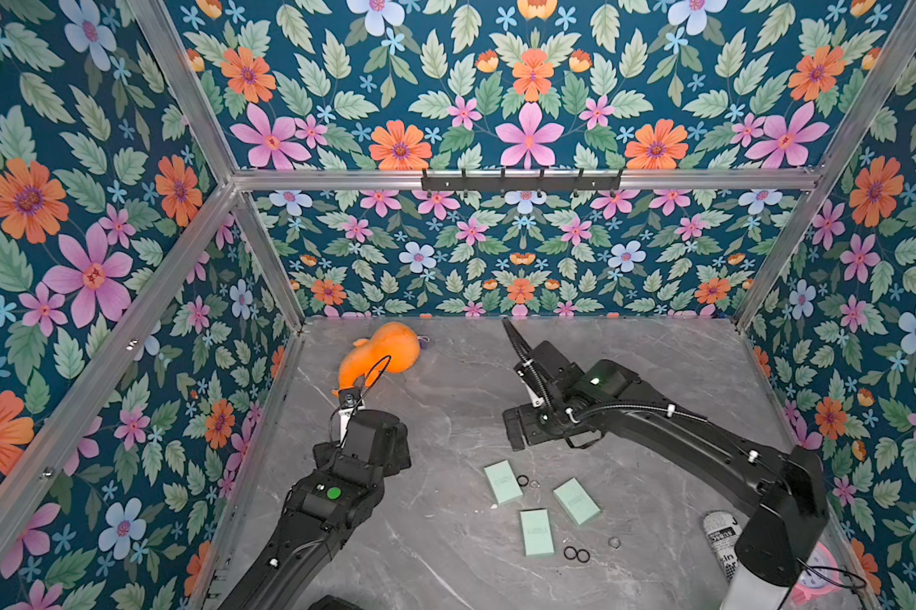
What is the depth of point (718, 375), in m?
1.114
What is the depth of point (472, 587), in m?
0.820
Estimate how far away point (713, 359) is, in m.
1.149
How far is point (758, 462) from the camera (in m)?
0.477
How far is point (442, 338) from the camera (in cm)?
118.9
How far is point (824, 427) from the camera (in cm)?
98.0
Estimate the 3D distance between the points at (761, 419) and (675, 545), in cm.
37.5
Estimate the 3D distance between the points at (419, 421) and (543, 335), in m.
0.391
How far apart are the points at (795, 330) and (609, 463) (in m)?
0.539
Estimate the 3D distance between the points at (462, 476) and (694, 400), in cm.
55.9
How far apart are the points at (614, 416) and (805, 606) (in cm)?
58.2
